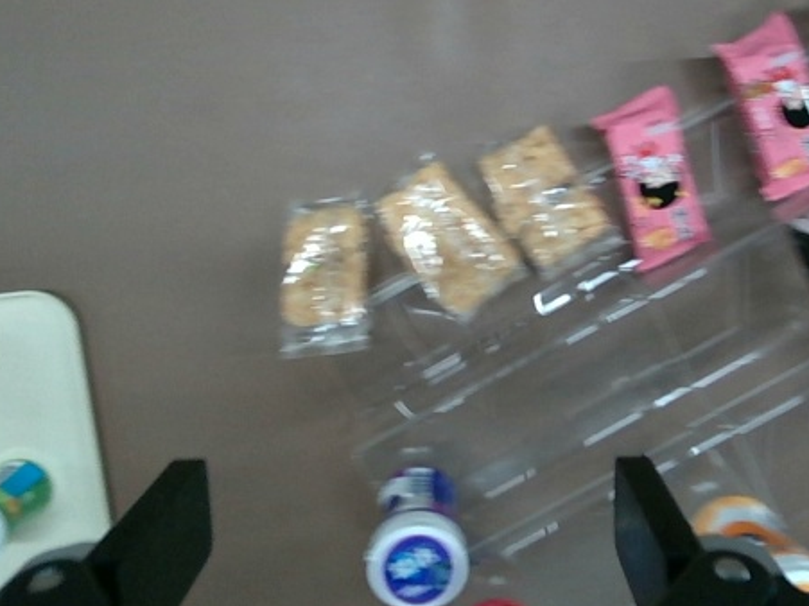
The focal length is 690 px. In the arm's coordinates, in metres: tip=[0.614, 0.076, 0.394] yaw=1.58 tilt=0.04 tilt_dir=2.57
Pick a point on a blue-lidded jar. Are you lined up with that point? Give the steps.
Blue-lidded jar: at (415, 565)
Going straight down, the gripper lands at: (440, 252)
Gap right in the picture ≈ -0.016 m
Gap up in the picture ≈ -0.167 m
Picture right, in the arm's axes = (cos(yaw), sin(yaw)) = (cos(1.58), sin(1.58)) = (-0.009, 1.000)
Picture up, in the arm's axes = (-sin(yaw), cos(yaw)) = (-1.000, -0.009)
Move = gap right × picture right + gap up × picture up = -0.016 × (-0.009, 1.000) + (-0.167) × (-1.000, -0.009) = (0.167, -0.014) m
New position = tip + move = (0.614, 0.076) + (0.167, -0.014) = (0.781, 0.062) m
Length of the move = √(0.167² + (-0.014)²) = 0.168 m
Lined up (within 0.02 m)? 0.168 ≥ 0.02, so no
